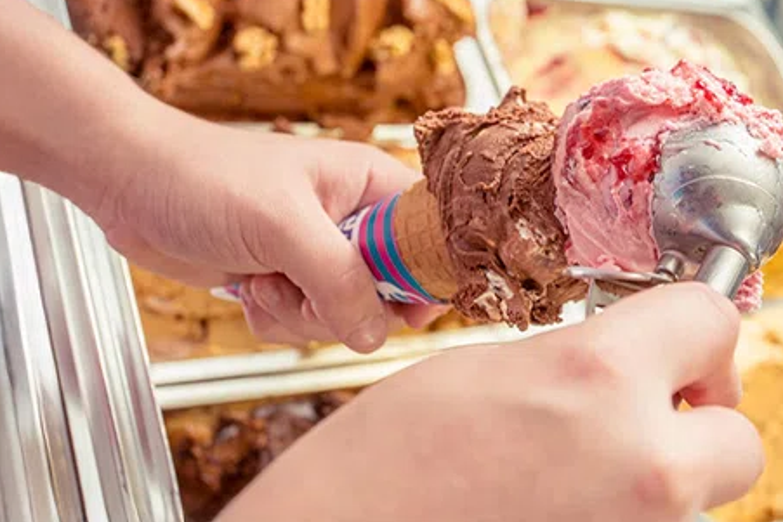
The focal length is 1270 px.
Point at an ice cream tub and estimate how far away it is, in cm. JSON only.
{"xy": [242, 354], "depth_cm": 75.0}
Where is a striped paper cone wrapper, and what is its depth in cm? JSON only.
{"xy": [398, 248], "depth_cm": 57.5}
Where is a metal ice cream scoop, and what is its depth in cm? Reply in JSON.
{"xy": [709, 212], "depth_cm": 40.4}
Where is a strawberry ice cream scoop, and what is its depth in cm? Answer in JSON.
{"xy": [676, 179], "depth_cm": 41.7}
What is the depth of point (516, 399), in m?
0.332
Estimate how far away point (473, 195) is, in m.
0.509
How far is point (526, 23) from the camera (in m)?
0.992
